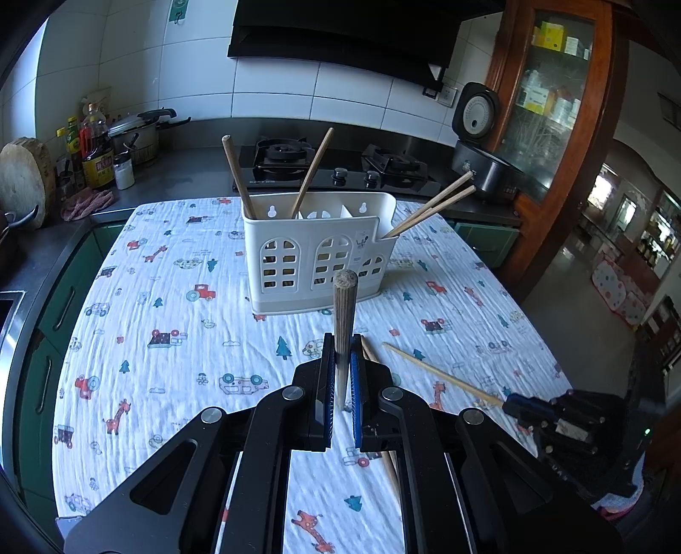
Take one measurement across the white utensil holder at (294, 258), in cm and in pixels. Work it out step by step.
Physical size ≈ 15.7 cm
Edges: (318, 192), (326, 308)
Size in pixels = √((326 - 318)² + (308 - 192)²) = 116 px
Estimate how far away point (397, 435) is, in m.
0.062
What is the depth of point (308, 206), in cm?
32.1
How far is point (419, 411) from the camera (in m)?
0.064
